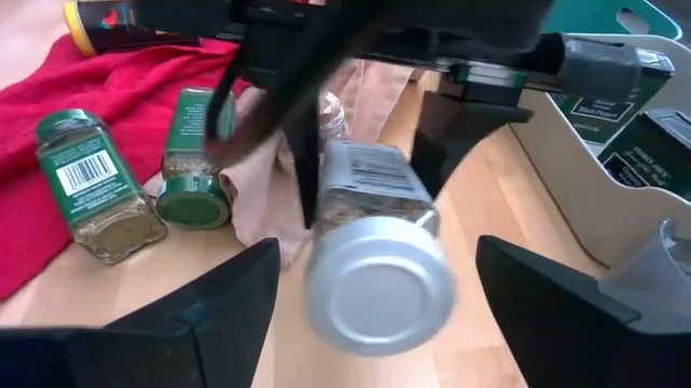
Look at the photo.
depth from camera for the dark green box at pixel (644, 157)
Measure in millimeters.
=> Around 240 millimeters
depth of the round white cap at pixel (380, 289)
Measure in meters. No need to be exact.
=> Around 0.10 meters
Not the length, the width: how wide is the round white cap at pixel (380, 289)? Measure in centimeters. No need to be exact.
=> Around 4 centimeters
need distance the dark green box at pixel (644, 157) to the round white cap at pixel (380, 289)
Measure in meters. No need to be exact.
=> Around 0.25 meters
